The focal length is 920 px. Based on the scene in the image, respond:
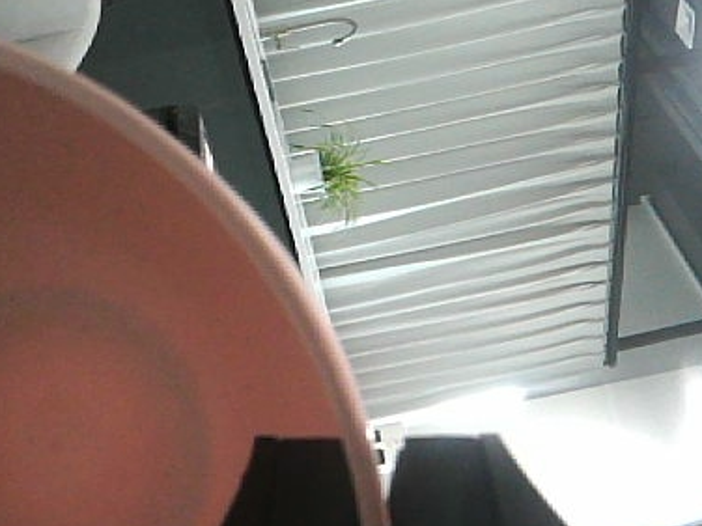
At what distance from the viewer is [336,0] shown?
3.573 m

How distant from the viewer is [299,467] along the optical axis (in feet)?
0.340

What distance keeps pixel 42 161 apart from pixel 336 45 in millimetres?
3650

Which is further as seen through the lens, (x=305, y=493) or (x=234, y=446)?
(x=234, y=446)

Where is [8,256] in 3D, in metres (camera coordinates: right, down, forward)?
(-0.058, -0.001, 0.156)

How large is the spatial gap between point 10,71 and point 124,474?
0.079 metres

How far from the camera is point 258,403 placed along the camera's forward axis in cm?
14.8

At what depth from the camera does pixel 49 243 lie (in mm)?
153

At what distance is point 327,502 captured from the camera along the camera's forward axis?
9.7 cm

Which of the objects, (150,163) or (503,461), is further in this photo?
(150,163)

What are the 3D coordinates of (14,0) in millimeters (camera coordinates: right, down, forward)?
(-365, -284, 1005)

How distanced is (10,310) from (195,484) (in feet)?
0.146

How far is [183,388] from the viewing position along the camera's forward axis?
161 mm

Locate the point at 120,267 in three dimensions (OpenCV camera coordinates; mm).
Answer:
(-38, 1, 153)

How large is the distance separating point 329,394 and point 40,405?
0.269 ft

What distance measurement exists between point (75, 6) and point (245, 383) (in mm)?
996

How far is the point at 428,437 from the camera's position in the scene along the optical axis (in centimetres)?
10.8

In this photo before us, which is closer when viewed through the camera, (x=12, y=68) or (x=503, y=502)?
(x=503, y=502)

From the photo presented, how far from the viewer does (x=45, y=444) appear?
0.548ft

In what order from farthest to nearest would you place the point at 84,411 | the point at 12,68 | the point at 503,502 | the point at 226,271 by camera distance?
the point at 84,411, the point at 226,271, the point at 12,68, the point at 503,502

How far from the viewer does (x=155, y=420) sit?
0.165 metres

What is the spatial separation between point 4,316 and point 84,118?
0.054m

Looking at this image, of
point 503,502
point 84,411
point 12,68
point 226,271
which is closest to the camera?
point 503,502
